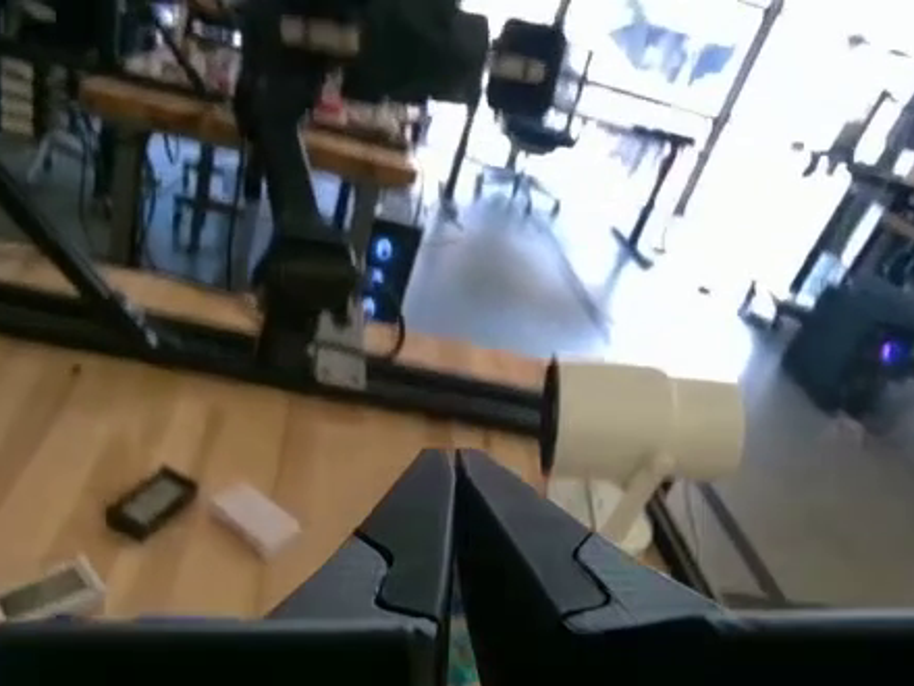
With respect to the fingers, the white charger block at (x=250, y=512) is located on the left.
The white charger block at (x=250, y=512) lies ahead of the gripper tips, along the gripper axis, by 349 millimetres.
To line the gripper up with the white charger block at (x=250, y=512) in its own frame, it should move 127 millimetres left and 224 millimetres down.
